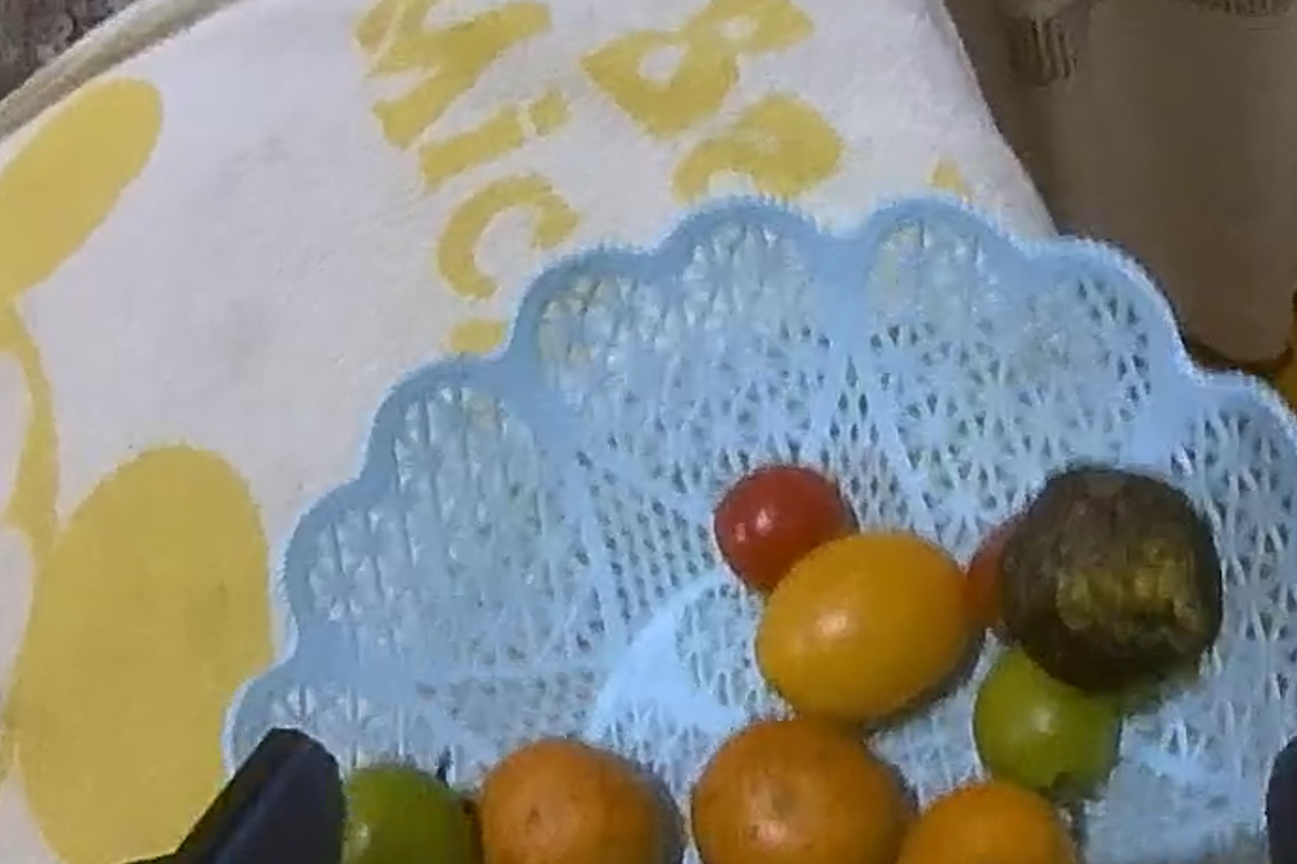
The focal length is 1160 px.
- If one person said the dark mottled fruit near <1105, 582> is left of the tomato near <770, 514> and another said the tomato near <770, 514> is left of the dark mottled fruit near <1105, 582>, which claim would be right, the first claim or the second claim?
[a] the first claim [b] the second claim
- b
- Should the camera swing left or right to bring the dark mottled fruit near <1105, 582> toward the centre of the view?
[a] right [b] left
- a
